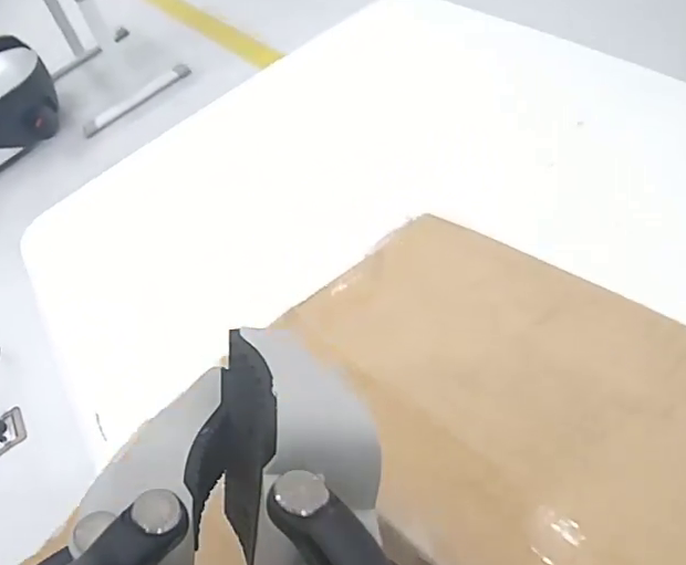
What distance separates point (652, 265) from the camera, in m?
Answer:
0.402 meters
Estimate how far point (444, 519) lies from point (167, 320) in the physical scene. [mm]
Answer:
367 millimeters
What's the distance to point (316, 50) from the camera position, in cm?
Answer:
71.0 centimeters
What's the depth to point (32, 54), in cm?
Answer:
196.9 centimeters
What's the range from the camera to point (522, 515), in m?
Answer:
0.155 meters
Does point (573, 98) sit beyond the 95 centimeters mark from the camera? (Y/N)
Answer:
N
